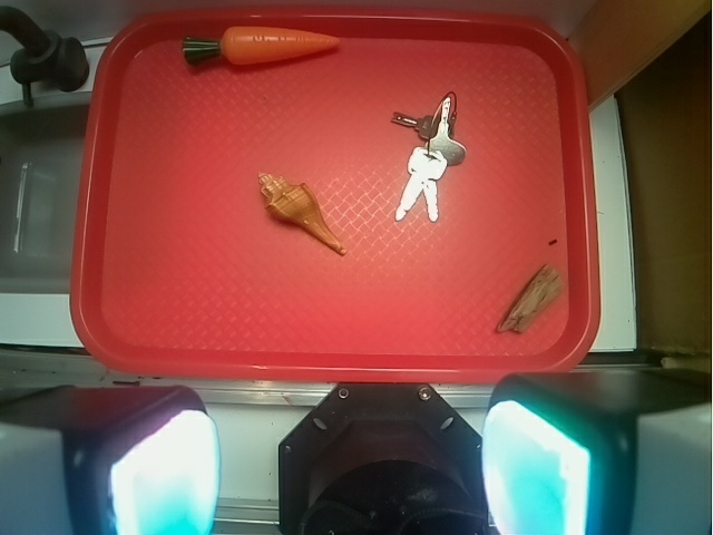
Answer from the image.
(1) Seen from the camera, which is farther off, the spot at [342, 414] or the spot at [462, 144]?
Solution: The spot at [462, 144]
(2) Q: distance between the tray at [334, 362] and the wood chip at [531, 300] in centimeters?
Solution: 16.3 cm
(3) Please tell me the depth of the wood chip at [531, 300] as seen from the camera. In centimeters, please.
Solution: 28.5 cm
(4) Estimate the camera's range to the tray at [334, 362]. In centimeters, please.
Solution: 28.2 cm
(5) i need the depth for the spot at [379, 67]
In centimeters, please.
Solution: 30.9 cm
